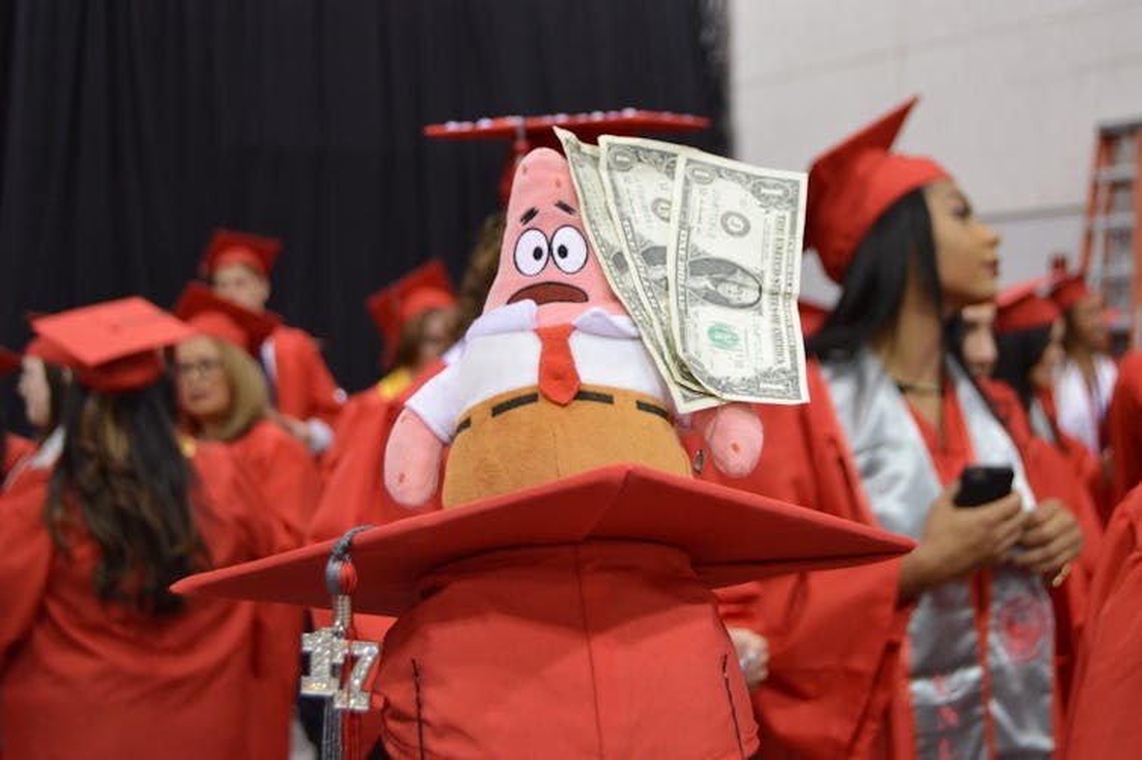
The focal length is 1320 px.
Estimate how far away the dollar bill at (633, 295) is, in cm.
153.4
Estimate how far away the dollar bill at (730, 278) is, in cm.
155.2
